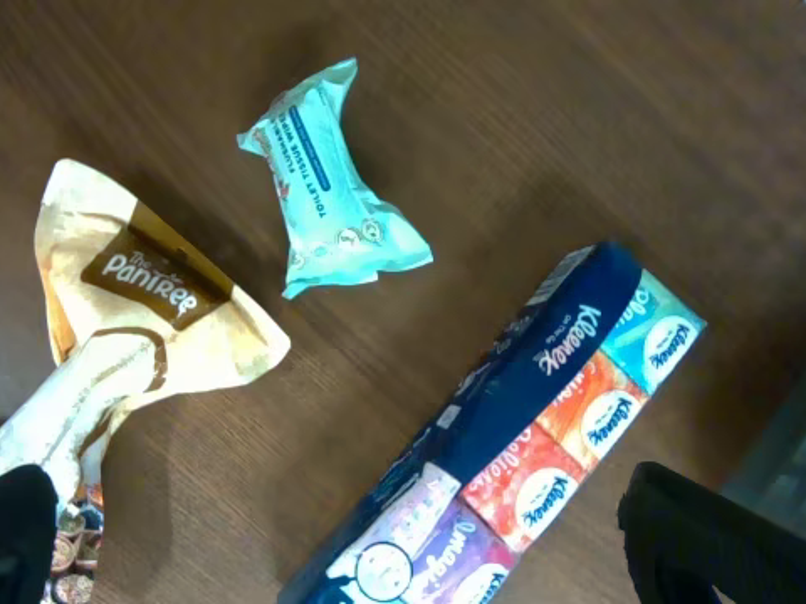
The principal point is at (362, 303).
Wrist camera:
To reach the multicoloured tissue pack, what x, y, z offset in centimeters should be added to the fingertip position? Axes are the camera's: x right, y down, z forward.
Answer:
(8.6, 4.2, 17.9)
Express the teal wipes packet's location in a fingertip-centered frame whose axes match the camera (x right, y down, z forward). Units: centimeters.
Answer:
(-1.4, -9.9, 18.7)
